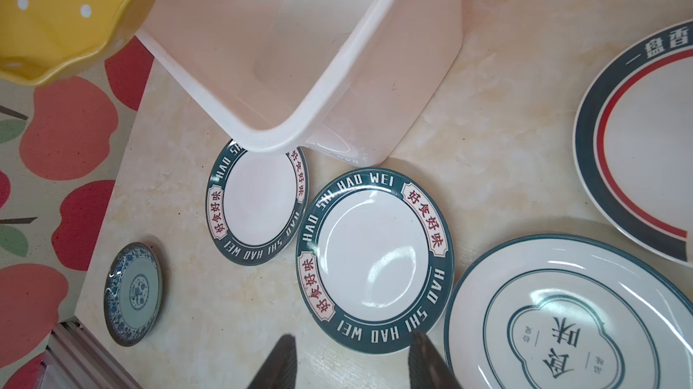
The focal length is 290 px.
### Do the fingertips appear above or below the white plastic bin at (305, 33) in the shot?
below

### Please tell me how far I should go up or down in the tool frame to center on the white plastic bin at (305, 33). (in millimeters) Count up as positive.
80

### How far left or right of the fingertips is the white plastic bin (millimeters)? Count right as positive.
-61

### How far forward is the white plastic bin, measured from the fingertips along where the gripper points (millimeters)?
399

